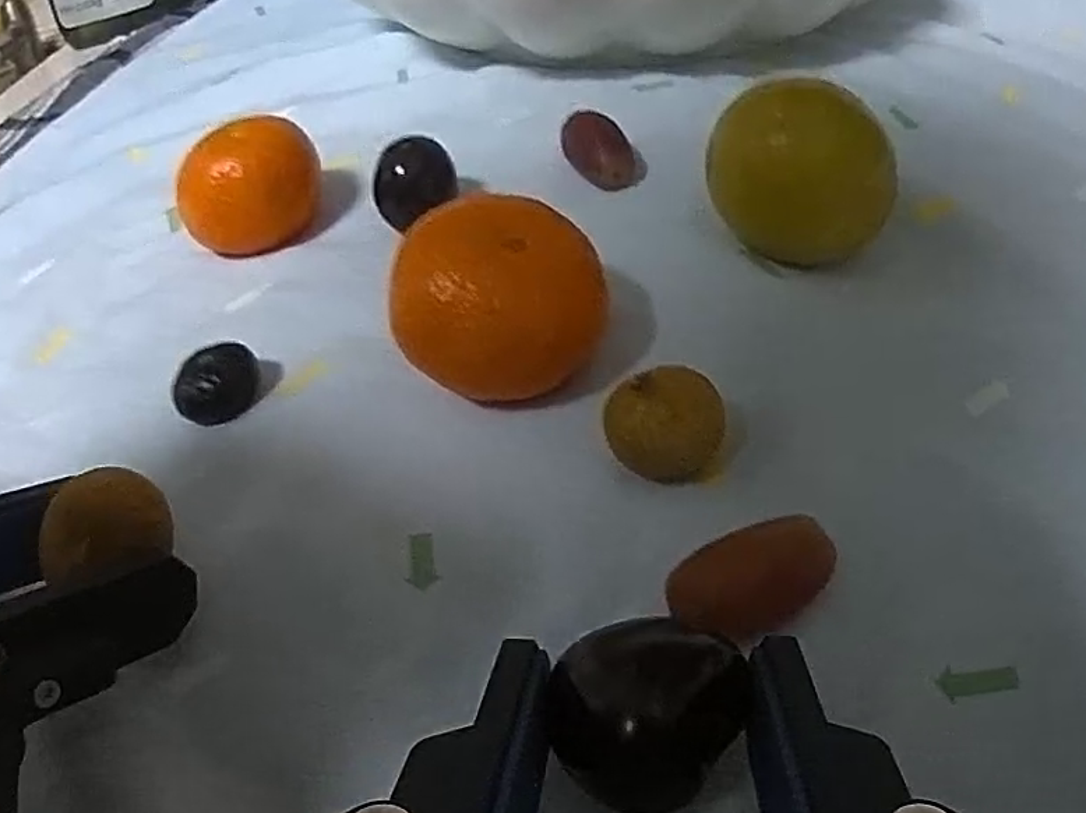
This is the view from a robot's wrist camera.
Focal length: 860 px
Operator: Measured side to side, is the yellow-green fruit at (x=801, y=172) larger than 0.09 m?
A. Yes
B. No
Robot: B. No
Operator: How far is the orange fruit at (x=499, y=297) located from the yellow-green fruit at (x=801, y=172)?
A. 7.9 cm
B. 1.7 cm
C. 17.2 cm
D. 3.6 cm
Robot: A. 7.9 cm
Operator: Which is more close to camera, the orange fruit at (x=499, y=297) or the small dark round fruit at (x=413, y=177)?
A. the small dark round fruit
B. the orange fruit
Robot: B. the orange fruit
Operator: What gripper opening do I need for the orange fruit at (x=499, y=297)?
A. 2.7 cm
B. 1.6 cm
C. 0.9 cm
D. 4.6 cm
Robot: D. 4.6 cm
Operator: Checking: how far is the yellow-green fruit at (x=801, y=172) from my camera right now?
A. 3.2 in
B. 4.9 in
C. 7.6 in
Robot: C. 7.6 in
